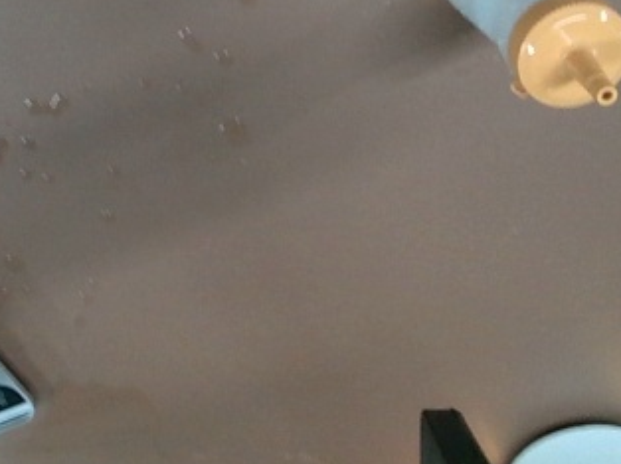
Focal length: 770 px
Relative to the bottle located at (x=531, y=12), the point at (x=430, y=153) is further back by 207 mm.
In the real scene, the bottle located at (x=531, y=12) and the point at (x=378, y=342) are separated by 377 mm, point to point.
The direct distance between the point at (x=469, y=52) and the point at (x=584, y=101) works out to 162 mm.
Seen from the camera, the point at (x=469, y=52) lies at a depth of 527 mm.
